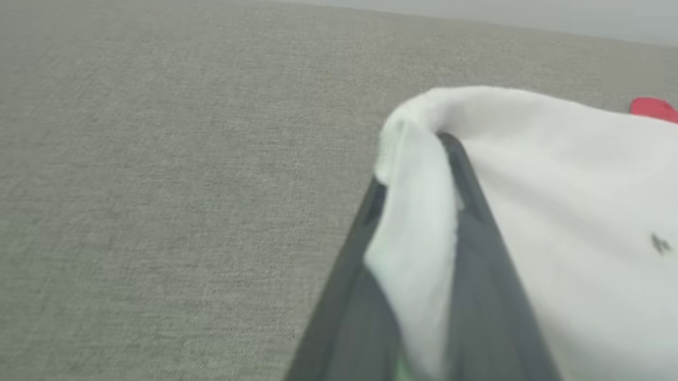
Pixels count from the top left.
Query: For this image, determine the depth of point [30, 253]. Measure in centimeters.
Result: 22.6 cm
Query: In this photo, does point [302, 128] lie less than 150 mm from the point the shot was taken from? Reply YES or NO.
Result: NO
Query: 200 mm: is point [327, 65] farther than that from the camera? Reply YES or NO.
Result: YES
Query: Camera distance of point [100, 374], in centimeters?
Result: 19.3 cm
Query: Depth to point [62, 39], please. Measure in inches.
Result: 13.9 in
